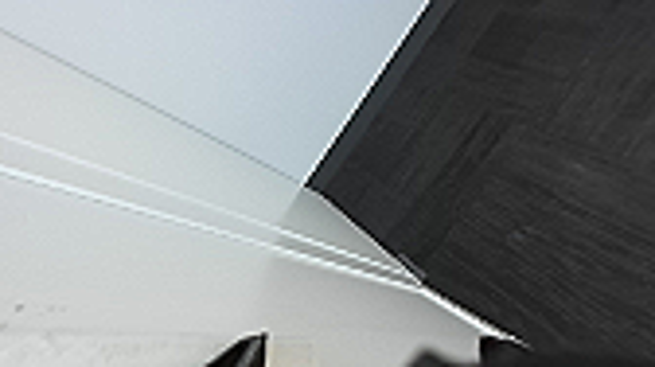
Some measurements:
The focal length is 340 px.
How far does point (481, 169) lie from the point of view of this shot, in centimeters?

Approx. 102.7 centimeters.

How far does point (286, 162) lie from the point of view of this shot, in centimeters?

Approx. 137.3 centimeters.

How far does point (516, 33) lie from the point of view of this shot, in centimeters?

Approx. 111.6 centimeters.

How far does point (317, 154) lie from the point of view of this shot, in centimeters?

Approx. 142.1 centimeters.

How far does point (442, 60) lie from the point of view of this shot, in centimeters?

Approx. 126.3 centimeters.

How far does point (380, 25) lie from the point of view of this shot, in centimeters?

Approx. 126.1 centimeters.

